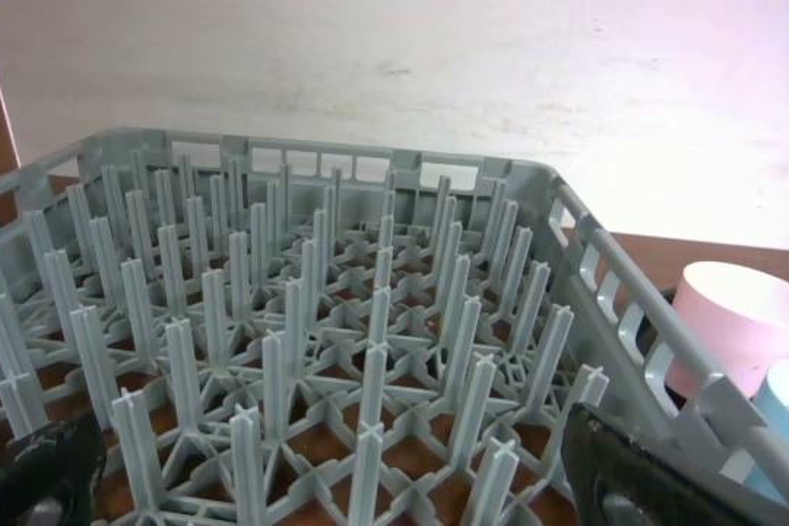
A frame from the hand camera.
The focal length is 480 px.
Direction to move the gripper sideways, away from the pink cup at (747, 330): left.
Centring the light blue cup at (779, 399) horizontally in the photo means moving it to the left.
